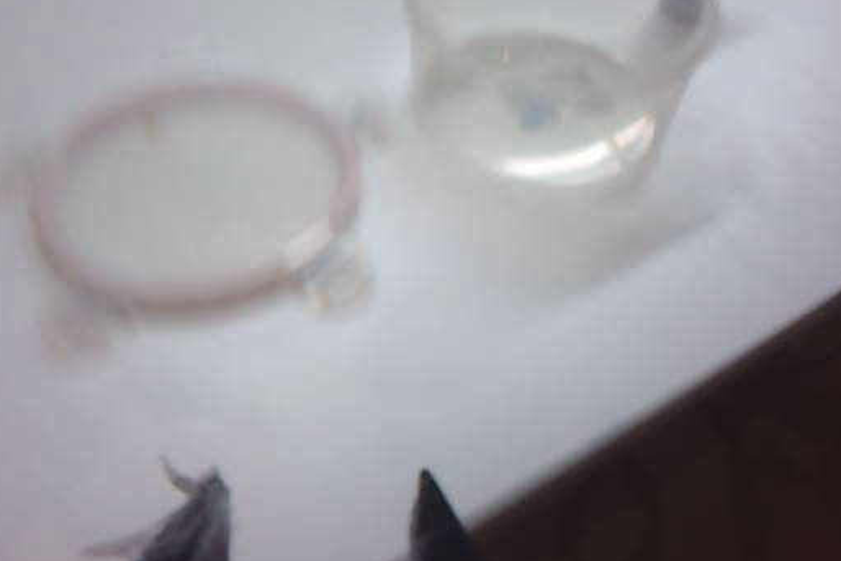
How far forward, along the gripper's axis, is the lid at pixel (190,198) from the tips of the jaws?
~26.2cm
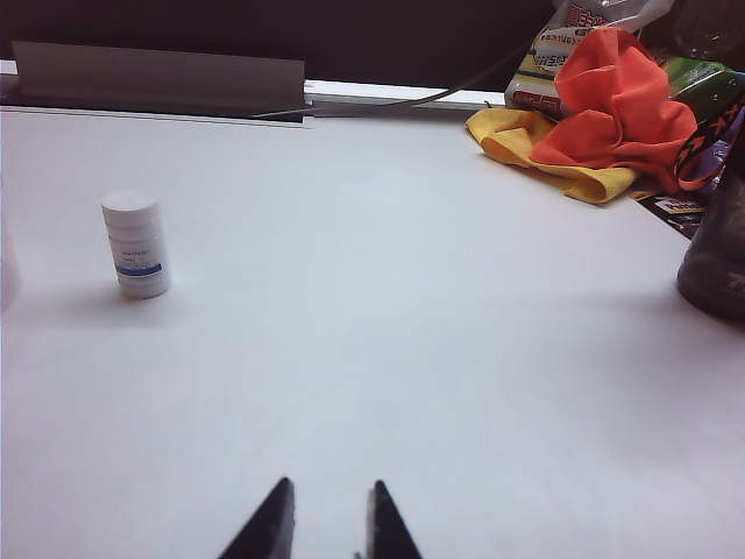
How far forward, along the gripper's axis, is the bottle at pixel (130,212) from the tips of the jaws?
~22.4cm
